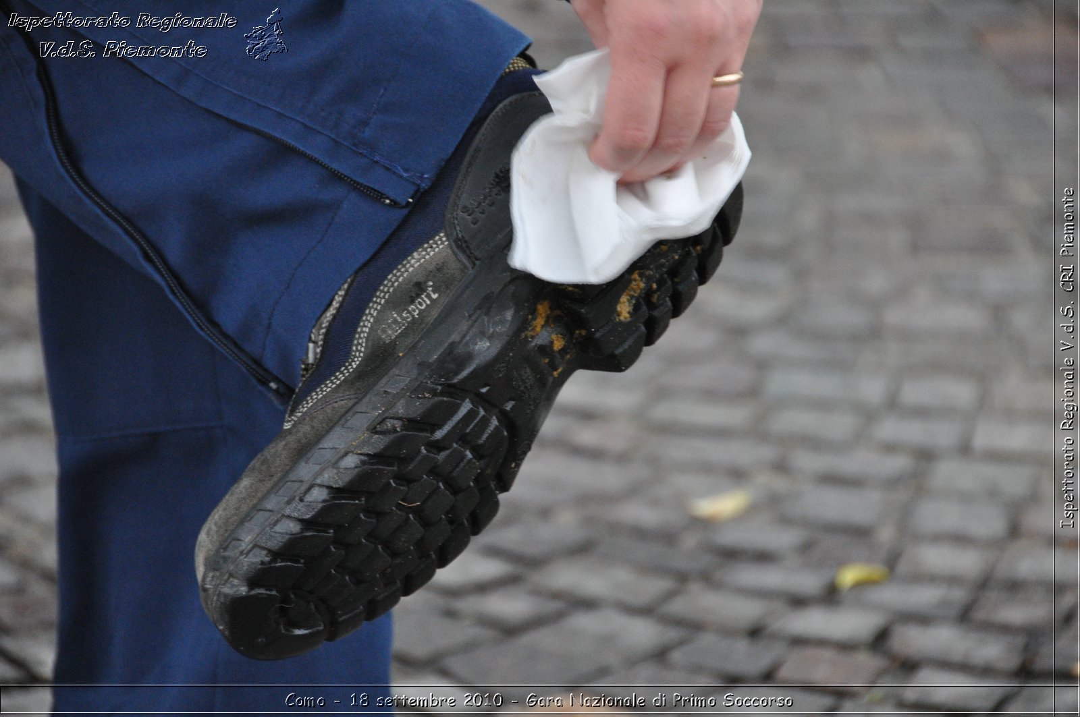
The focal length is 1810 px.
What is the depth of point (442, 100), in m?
0.749
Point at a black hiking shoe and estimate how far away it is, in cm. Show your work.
Position in the image: (421, 407)
Edge pixels: (227, 636), (737, 191)
Size in pixels = sqrt((737 - 227)^2 + (636 - 191)^2) = 677 px
True size ≈ 27.9 cm
Depth = focal length * true size / size in pixels = 1810 * 27.9 / 677 = 74.6 cm
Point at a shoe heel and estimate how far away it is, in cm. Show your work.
Position in the image: (640, 299)
Edge pixels: (579, 349), (728, 228)
Size in pixels = sqrt((728 - 579)^2 + (349 - 228)^2) = 192 px
True size ≈ 8.1 cm
Depth = focal length * true size / size in pixels = 1810 * 8.1 / 192 = 76.4 cm
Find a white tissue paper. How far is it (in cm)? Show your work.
Position in the image: (591, 194)
Edge pixels: (511, 188), (738, 181)
Size in pixels = sqrt((738 - 511)^2 + (188 - 181)^2) = 227 px
True size ≈ 9.1 cm
Depth = focal length * true size / size in pixels = 1810 * 9.1 / 227 = 72.6 cm
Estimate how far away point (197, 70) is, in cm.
75.4
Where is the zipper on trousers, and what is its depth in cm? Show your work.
Position in the image: (149, 247)
Edge pixels: (19, 30), (282, 400)
Size in pixels = sqrt((282 - 19)^2 + (400 - 30)^2) = 454 px
True size ≈ 19.6 cm
Depth = focal length * true size / size in pixels = 1810 * 19.6 / 454 = 78.1 cm
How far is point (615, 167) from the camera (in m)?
0.714
